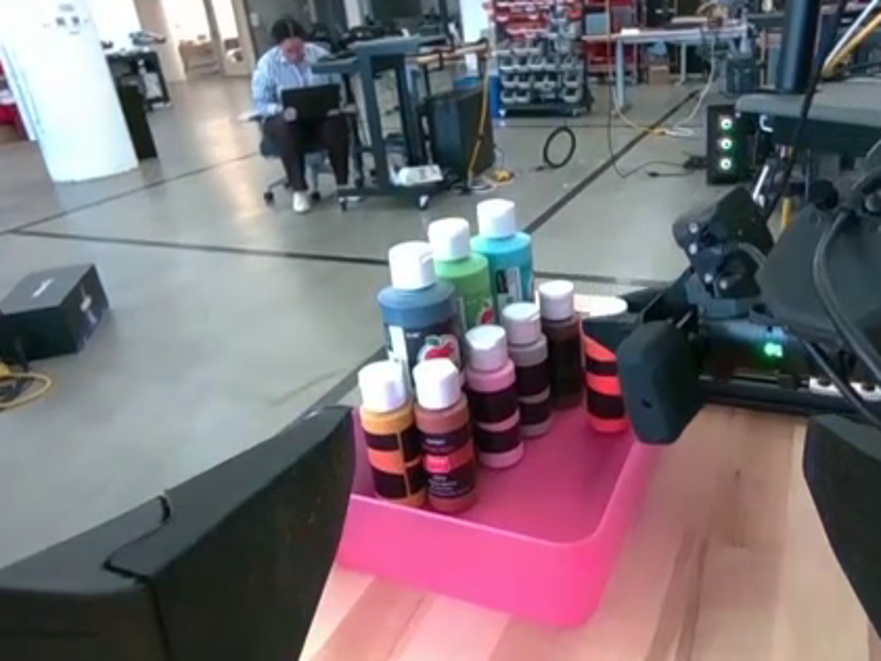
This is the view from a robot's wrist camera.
(1) Find any tray. Give the pixel, then the depth in cm.
Solution: (515, 546), 33.0 centimetres
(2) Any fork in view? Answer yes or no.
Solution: no
